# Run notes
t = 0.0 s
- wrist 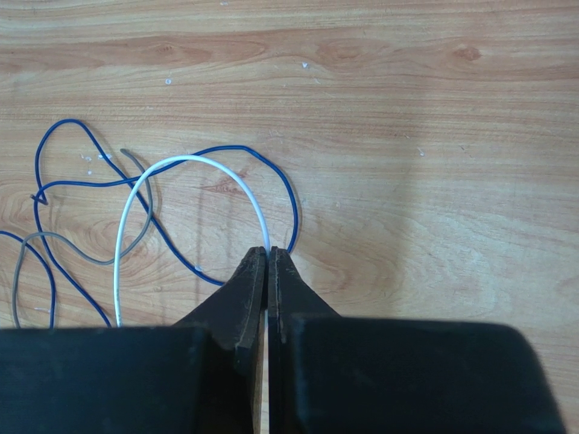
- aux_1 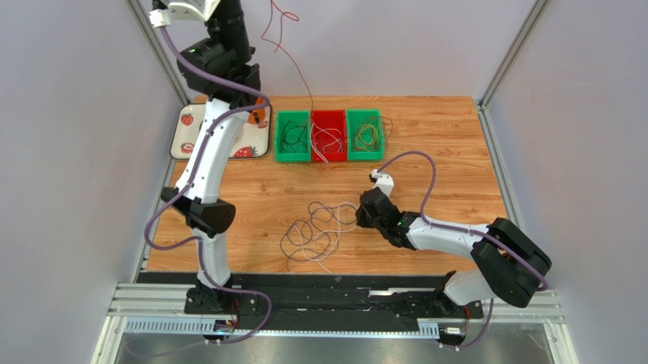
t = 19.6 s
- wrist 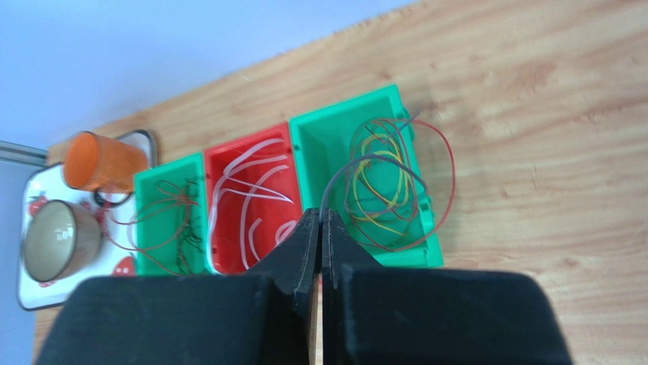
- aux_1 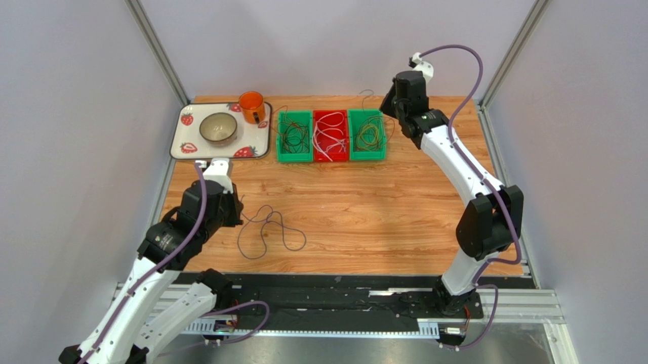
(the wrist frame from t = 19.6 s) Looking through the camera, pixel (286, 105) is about 45.9 cm away.
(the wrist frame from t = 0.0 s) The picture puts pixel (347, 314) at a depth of 17.8 cm.
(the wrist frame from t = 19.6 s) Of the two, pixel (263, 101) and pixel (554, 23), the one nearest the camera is pixel (554, 23).
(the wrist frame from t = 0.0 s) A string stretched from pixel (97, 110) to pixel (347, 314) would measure 16.6 cm.
